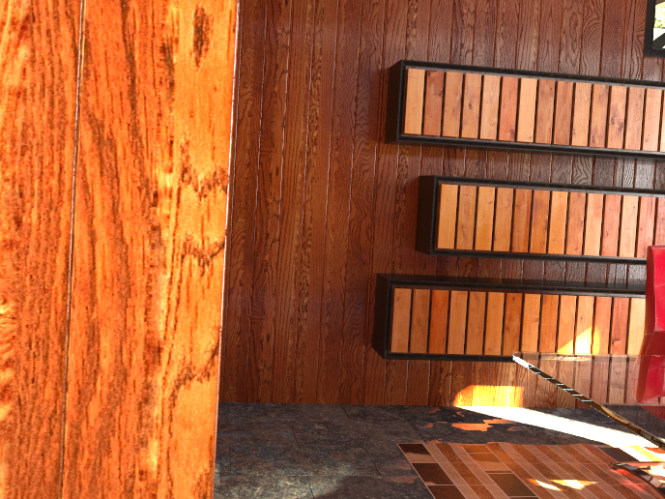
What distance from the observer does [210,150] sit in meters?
0.88

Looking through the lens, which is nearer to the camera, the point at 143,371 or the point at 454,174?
the point at 143,371

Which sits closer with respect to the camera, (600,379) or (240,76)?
(600,379)

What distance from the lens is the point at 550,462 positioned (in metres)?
3.64

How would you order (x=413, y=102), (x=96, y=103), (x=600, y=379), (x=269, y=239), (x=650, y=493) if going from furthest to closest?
(x=269, y=239)
(x=413, y=102)
(x=650, y=493)
(x=600, y=379)
(x=96, y=103)

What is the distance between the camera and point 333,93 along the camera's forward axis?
4.33m

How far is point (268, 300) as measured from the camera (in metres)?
4.37

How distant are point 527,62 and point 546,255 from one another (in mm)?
1037

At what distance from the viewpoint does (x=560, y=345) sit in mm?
4263

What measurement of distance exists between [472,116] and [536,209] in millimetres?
561

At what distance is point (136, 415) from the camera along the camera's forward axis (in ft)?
2.93

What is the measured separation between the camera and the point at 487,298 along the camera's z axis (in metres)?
4.21

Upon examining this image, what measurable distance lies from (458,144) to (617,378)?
78.4 inches

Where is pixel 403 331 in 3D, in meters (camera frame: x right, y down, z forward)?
(0.34, 0.39, 4.15)

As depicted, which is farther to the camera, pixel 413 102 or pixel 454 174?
pixel 454 174

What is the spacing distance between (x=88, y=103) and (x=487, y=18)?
12.6ft

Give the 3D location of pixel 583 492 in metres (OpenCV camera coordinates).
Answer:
(0.96, 0.93, 3.28)

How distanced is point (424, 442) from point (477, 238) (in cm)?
101

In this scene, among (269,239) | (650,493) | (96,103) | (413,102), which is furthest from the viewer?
(269,239)

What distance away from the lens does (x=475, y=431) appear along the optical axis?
4.07m

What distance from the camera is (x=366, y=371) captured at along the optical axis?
14.7 ft

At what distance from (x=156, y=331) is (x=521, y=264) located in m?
3.83

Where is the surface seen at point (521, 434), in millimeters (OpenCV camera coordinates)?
(897, 877, 4065)
